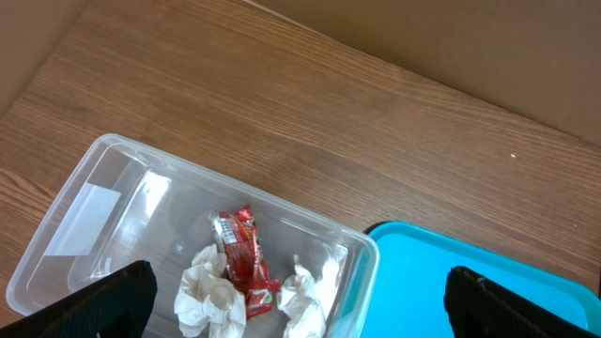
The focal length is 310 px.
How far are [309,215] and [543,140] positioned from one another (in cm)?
37.5

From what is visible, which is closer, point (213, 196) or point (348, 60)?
point (213, 196)

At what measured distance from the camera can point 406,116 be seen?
442mm

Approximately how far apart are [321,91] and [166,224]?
0.928ft

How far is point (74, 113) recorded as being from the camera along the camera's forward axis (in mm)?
439

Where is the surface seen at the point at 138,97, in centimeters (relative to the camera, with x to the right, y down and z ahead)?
(-24.0, -10.7, 44.7)

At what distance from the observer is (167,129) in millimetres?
434

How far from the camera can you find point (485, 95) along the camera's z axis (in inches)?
17.33

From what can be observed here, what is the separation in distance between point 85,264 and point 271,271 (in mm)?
222

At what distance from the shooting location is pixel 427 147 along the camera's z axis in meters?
0.430

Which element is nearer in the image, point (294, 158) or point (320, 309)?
point (320, 309)

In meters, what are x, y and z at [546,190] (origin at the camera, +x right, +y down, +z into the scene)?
(0.336, 0.028, 0.415)

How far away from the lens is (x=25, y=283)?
0.942 ft

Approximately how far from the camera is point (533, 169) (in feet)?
1.387

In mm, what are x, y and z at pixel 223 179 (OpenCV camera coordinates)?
(-81, 10, 316)

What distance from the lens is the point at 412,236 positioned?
15.47 inches

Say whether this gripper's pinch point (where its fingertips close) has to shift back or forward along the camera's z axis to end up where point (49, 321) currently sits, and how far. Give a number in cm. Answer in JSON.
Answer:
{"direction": "back", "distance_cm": 3.7}

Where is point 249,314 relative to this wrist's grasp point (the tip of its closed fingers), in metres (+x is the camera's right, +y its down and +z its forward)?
(-0.058, 0.130, 0.248)

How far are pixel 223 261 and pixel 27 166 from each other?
0.316 m

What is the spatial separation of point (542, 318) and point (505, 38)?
1.250ft

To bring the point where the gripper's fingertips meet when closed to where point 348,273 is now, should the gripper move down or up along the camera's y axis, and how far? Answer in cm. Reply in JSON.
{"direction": "down", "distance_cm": 9.5}

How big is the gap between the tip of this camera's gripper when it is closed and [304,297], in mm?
252

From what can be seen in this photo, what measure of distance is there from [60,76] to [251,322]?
451 millimetres

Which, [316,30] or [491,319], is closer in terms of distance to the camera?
[491,319]

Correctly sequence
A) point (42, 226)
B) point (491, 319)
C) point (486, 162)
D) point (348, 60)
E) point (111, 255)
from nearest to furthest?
point (491, 319)
point (42, 226)
point (111, 255)
point (486, 162)
point (348, 60)

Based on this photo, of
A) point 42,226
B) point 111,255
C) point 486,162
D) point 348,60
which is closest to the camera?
point 42,226

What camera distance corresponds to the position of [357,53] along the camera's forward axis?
1.537 ft
